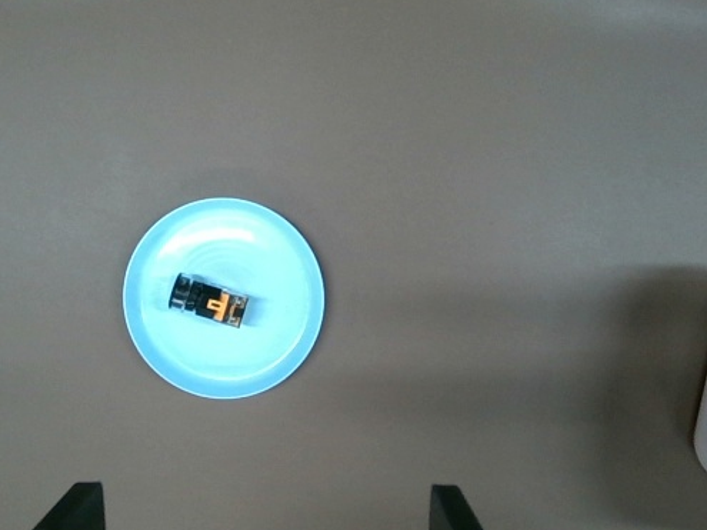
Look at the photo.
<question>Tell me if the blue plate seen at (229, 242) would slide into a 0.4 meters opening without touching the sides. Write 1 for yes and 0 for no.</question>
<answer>1</answer>
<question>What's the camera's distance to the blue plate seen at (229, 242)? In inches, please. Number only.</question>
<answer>20.3</answer>
